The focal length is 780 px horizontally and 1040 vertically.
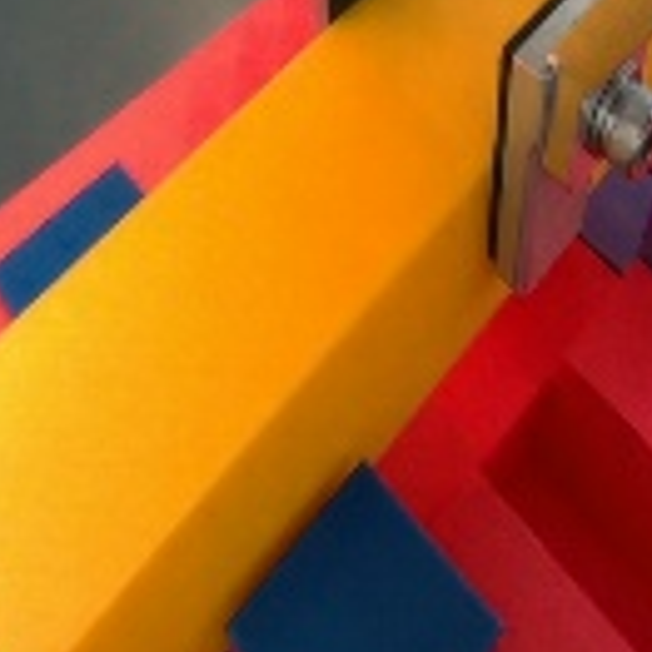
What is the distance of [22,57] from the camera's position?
0.330 metres

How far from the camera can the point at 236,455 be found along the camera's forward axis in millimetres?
100

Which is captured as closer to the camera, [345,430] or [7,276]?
[345,430]

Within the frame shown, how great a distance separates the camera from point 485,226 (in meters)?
0.127

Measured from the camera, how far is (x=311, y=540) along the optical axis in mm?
122

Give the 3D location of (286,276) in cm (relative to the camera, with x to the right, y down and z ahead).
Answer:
(-0.5, -0.5, 11.2)

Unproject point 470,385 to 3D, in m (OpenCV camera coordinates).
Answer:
(0.039, 0.012, 0.205)

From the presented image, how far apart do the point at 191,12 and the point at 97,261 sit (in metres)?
0.241

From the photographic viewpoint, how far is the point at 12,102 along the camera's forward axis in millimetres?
319

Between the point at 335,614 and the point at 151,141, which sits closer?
the point at 335,614

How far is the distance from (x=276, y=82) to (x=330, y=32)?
0.041ft

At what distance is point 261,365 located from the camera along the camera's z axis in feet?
0.347

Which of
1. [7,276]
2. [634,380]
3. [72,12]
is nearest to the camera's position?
[7,276]

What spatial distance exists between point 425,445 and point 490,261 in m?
0.070

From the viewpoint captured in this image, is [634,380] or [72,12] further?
[72,12]

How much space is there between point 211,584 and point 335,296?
0.035 meters

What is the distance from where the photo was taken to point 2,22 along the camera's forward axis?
0.339 meters

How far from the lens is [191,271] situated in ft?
0.374

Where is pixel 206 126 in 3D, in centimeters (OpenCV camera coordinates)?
(-3.5, -4.5, 23.6)

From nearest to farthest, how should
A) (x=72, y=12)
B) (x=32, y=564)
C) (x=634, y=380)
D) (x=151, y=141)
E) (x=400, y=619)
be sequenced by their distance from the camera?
(x=32, y=564)
(x=400, y=619)
(x=634, y=380)
(x=151, y=141)
(x=72, y=12)

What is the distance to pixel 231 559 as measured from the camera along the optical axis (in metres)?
0.113

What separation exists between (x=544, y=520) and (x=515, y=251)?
0.119 meters

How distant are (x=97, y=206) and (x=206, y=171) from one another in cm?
3.9
